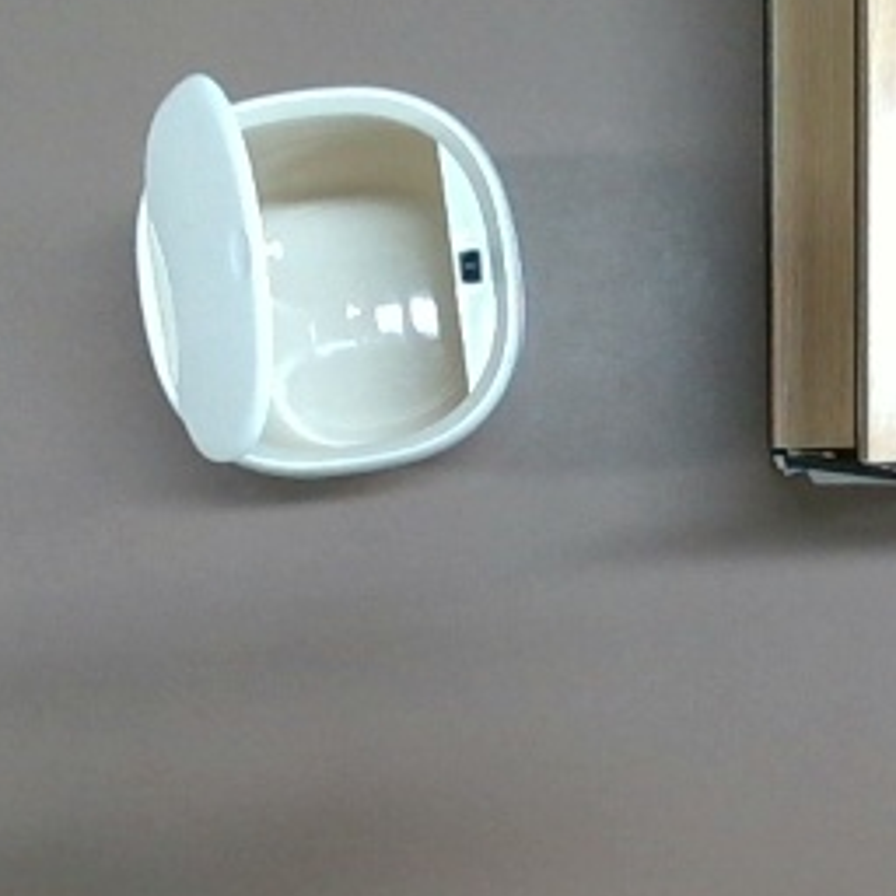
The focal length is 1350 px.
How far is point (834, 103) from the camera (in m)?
0.579
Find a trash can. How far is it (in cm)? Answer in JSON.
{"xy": [330, 274], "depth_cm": 59.2}
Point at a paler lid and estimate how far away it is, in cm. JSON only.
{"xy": [201, 267], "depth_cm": 45.1}
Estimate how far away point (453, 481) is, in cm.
61.4
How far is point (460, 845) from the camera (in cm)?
63.6
